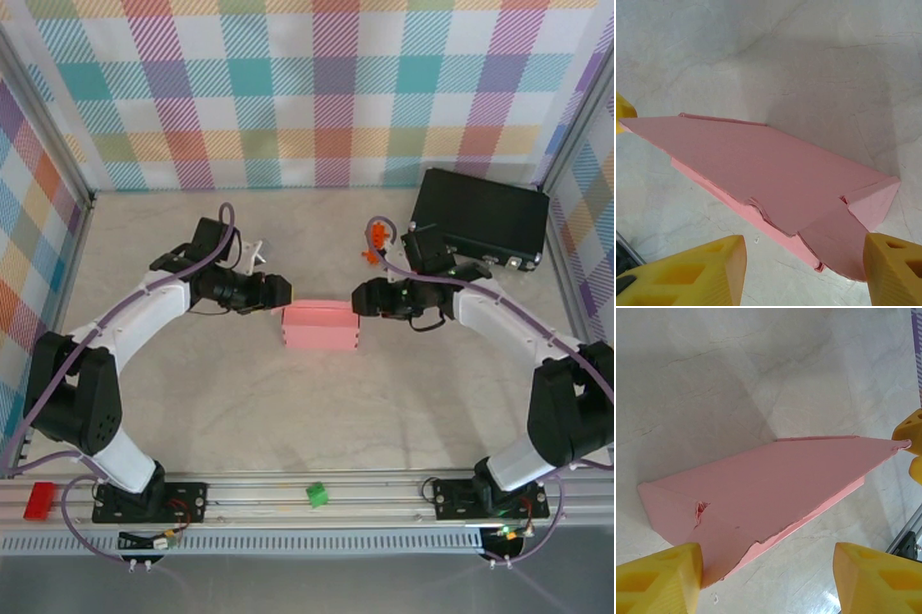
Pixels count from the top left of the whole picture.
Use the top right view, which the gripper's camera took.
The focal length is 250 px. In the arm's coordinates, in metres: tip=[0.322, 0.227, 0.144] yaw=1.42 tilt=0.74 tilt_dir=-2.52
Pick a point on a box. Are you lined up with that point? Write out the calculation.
Box: at (764, 172)
Going straight down, the gripper lands at: (870, 212)
Offset right in the picture ≈ -0.035 m
Offset up in the picture ≈ 0.027 m
Picture right, in the arm's axes = (cos(yaw), sin(yaw)) = (cos(1.42), sin(1.42)) = (0.150, 0.989)
Picture up, in the arm's axes = (-sin(yaw), cos(yaw)) = (-0.989, 0.150)
Move = offset right × picture right + offset up × picture up = -0.035 × (0.150, 0.989) + 0.027 × (-0.989, 0.150) = (-0.032, -0.031) m
Goal = tip + move = (0.322, 0.227) + (-0.032, -0.031) = (0.290, 0.196) m
Length of the move = √((-0.032)² + (-0.031)²) = 0.045 m
Lined up (within 0.02 m)? 0.045 ≥ 0.02, so no
